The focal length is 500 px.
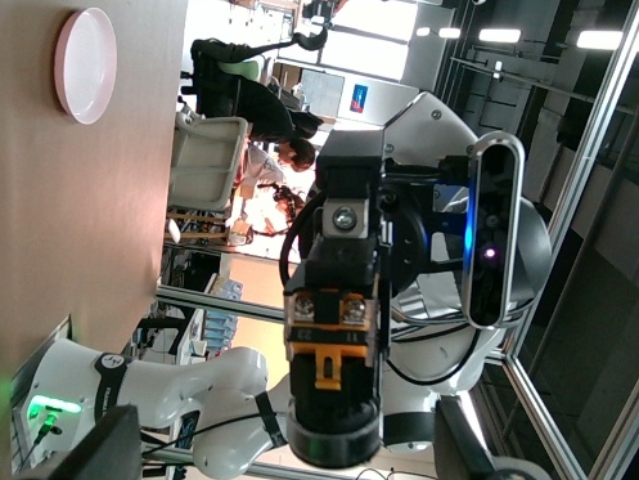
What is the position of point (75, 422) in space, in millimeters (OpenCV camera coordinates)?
(-408, 305, 838)

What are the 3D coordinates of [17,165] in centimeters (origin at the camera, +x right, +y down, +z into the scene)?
(-40.9, -10.1, 66.8)

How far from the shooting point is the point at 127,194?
1126mm

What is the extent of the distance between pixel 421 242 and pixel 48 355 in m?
0.78

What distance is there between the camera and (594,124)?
1396 millimetres

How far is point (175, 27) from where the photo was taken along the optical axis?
3.999 ft

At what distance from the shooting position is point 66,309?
3.006 feet

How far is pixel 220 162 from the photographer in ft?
7.17

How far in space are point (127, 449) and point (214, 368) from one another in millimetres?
805

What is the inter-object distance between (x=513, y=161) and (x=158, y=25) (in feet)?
3.44

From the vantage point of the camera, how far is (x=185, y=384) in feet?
2.90

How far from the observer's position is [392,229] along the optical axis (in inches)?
11.82

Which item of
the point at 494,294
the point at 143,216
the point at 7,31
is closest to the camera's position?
the point at 494,294

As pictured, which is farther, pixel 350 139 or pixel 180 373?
pixel 180 373

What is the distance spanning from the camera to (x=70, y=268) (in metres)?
0.89

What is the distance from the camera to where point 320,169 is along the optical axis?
25.5 cm

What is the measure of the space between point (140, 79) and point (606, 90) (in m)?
1.21

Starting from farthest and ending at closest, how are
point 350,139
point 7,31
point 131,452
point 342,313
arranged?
point 7,31 → point 350,139 → point 342,313 → point 131,452

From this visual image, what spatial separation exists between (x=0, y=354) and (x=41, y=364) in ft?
0.38

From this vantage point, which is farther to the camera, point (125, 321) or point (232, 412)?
point (125, 321)

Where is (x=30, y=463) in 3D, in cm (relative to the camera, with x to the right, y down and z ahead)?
(-48.0, 37.1, 83.4)

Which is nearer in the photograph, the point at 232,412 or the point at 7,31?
the point at 7,31

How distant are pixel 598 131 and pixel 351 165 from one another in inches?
55.72
